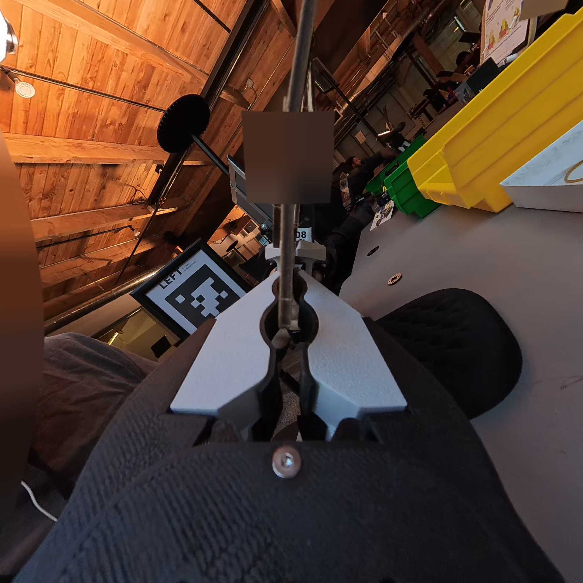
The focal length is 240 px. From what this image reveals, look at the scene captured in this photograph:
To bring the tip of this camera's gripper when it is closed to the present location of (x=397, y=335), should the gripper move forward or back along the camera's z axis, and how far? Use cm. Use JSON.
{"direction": "forward", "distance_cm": 6.2}

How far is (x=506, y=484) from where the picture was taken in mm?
107

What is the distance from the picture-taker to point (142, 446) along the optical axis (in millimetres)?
56

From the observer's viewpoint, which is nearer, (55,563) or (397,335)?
(55,563)

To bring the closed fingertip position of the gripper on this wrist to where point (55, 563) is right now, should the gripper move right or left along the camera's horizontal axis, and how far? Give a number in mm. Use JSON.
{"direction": "left", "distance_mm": 38}

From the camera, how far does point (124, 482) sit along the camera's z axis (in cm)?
5.0

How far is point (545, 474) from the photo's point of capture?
3.95 inches

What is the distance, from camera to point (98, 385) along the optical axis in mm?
301

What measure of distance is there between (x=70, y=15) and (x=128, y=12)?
76.9 centimetres

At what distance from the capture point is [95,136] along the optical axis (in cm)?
294.2

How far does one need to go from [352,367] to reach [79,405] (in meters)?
0.339

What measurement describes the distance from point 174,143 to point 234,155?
3.771 m

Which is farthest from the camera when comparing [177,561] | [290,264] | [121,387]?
[121,387]

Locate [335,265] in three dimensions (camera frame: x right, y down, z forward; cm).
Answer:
(17.3, -10.2, 96.4)

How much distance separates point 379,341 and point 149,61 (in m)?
3.614

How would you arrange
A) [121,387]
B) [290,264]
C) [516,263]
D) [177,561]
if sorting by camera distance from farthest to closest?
1. [121,387]
2. [516,263]
3. [290,264]
4. [177,561]

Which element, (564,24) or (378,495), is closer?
(378,495)

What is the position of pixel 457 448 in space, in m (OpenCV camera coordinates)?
(0.038, 0.036, 0.056)

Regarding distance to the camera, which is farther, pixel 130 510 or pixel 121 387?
pixel 121 387

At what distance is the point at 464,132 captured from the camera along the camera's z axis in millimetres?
249

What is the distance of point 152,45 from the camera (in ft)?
8.545

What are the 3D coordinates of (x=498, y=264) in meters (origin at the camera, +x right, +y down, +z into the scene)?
(0.184, -0.024, 0.218)

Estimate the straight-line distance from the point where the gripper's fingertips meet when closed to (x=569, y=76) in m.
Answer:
0.317

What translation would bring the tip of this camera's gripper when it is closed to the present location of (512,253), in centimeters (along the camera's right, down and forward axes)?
(19.5, -2.0, 6.1)

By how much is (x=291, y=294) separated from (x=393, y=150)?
1331mm

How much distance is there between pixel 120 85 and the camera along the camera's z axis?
8.863 feet

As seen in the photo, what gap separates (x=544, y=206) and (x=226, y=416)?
1.007ft
